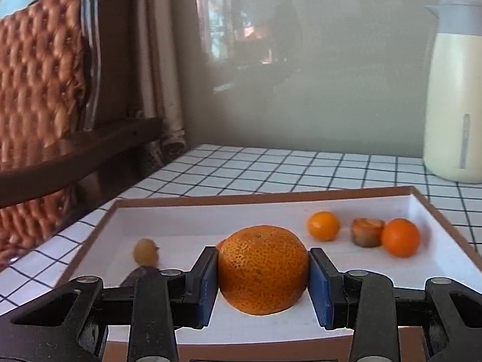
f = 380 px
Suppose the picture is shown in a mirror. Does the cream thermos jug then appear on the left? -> Yes
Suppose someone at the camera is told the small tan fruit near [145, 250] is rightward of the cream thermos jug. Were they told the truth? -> No
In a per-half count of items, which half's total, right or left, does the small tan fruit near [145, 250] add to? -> Left
